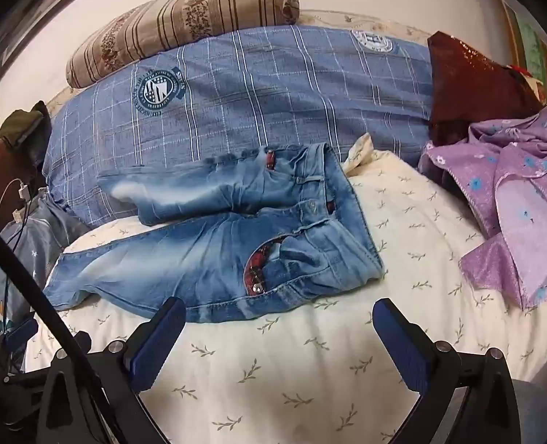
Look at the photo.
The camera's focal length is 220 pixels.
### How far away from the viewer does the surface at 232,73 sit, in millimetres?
424 millimetres.

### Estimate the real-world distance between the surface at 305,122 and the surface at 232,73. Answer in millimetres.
209 millimetres.

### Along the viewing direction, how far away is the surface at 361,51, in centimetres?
44.2 centimetres.

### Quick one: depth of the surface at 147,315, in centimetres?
22.1 centimetres.

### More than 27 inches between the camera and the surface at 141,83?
No.

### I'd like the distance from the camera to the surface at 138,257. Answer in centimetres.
31.5 centimetres.

